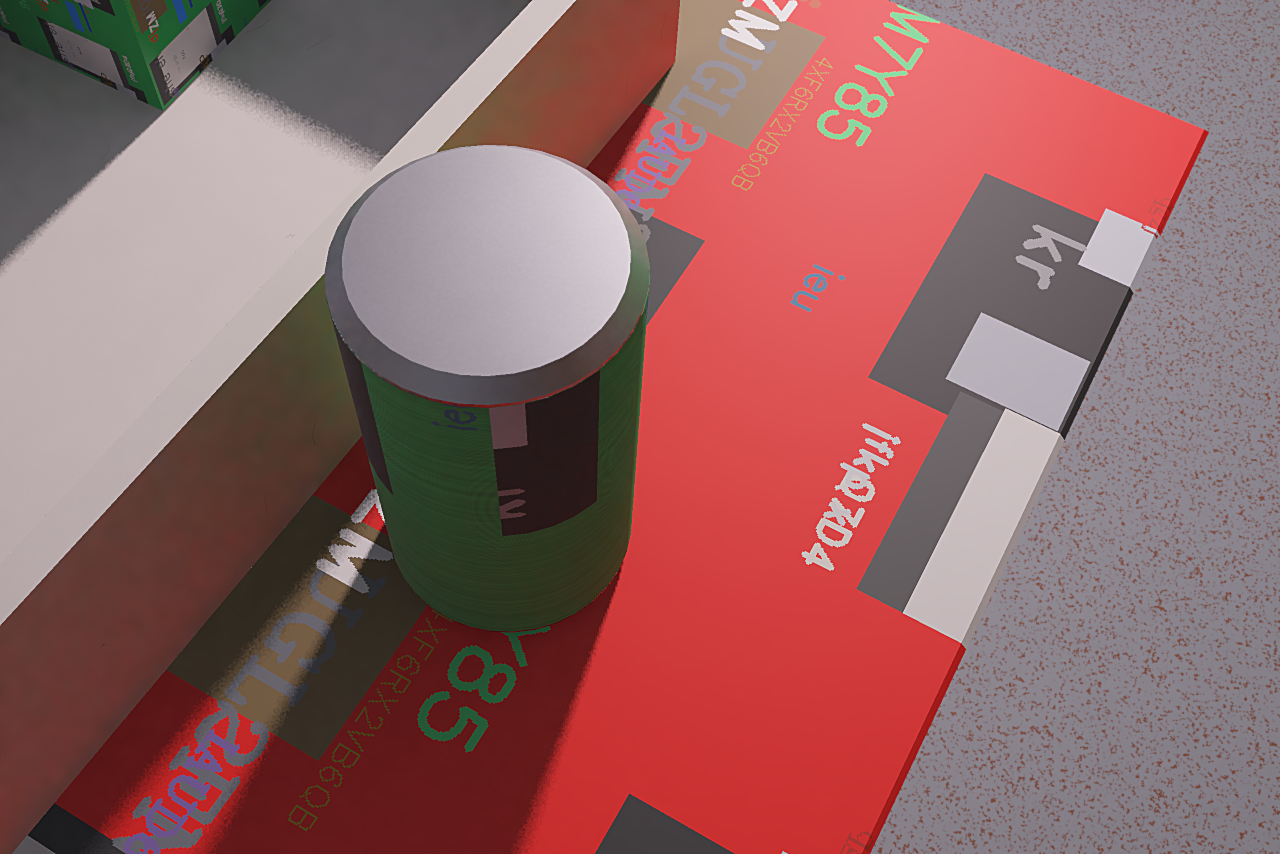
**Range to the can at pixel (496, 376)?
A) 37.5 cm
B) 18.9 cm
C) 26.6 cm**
C

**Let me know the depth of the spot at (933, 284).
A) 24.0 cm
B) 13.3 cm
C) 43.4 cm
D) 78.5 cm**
C

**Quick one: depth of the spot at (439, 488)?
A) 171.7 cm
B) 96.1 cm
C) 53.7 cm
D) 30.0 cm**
D

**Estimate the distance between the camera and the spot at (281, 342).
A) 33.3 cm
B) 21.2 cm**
A

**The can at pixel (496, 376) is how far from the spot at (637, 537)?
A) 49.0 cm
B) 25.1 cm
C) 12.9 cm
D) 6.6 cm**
C

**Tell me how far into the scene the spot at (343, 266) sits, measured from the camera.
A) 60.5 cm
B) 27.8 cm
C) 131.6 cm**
B

